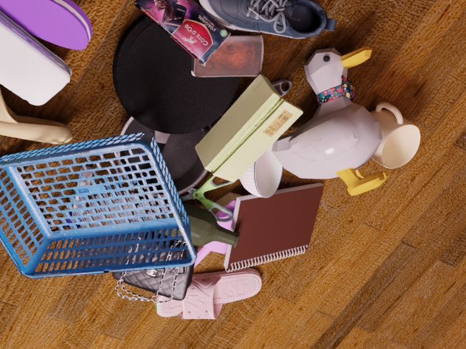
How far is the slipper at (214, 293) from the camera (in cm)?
128.3
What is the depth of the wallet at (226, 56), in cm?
102.3
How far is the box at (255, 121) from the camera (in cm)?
105.7
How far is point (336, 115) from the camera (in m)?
1.015
